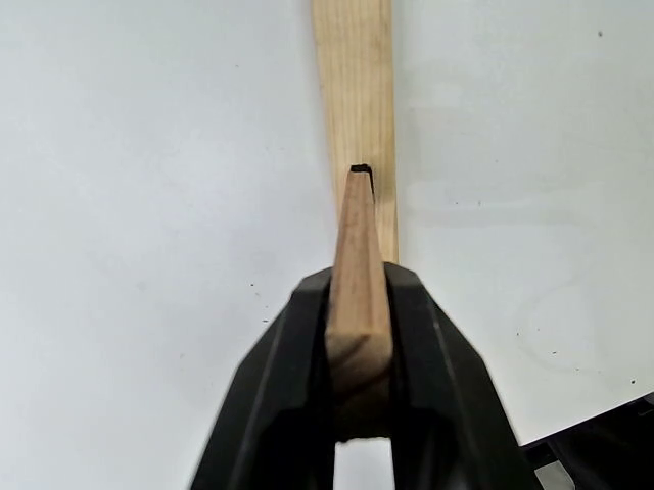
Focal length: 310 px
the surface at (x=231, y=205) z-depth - 194 mm.
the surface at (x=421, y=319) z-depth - 65 mm.
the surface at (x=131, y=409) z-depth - 266 mm.
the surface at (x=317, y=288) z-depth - 75 mm.
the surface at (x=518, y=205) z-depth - 200 mm.
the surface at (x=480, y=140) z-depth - 183 mm.
